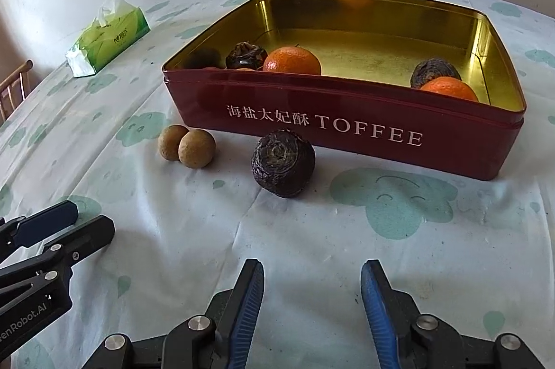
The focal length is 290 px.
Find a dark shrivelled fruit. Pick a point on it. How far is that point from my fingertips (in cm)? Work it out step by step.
Where the fingertips would meet: at (314, 273), depth ≈ 12.9 cm
Dark shrivelled fruit: at (283, 163), depth ≈ 15.1 cm
Forward = object depth − fingertip depth = 15.1 − 12.9 = 2.2 cm
Right of the fingertips ≈ -1.6 cm
Down from the fingertips ≈ -5.2 cm
Straight-line distance = √(forward² + right² + down²) = √(2.2² + (-1.6)² + (-5.2)²) = 5.9 cm
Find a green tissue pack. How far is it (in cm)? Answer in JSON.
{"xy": [119, 24], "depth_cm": 33.6}
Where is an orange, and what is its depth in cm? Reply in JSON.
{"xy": [298, 60], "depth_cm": 18.4}
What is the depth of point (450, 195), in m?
0.149
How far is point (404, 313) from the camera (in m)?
0.081
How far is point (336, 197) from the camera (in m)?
0.157
